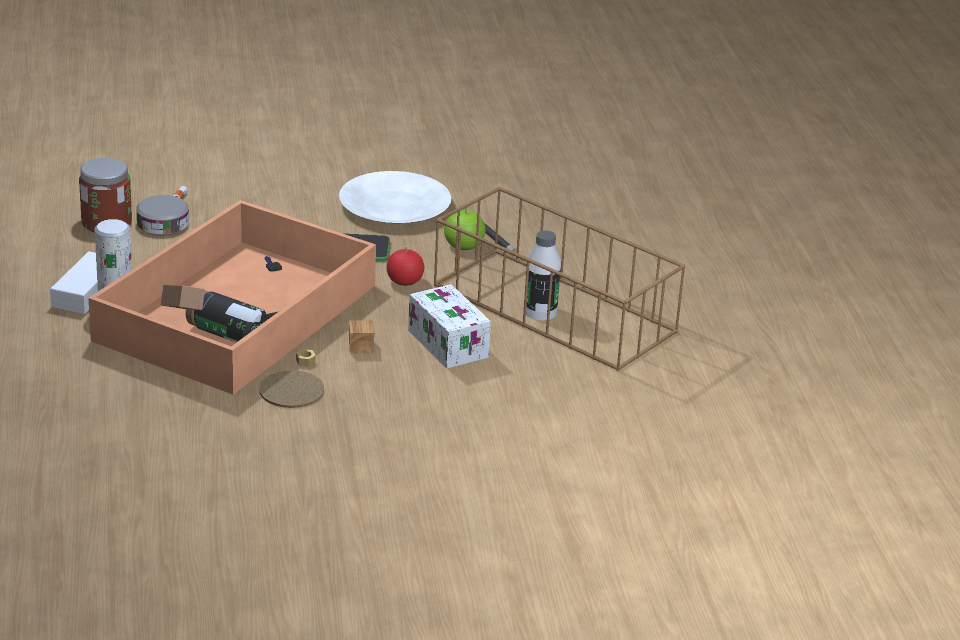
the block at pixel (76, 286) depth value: 3.1 metres
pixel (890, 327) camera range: 3.2 metres
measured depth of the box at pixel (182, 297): 3.0 metres
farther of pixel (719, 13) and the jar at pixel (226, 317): pixel (719, 13)
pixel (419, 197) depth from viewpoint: 3.5 metres
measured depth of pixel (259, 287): 3.2 metres
